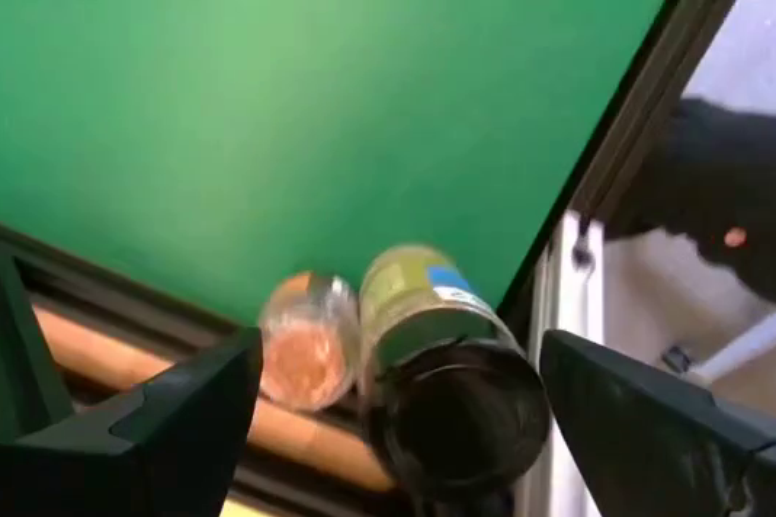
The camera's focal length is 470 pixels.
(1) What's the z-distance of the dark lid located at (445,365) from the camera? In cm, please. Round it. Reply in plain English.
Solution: The distance between the lens and the dark lid located at (445,365) is 11 centimeters.
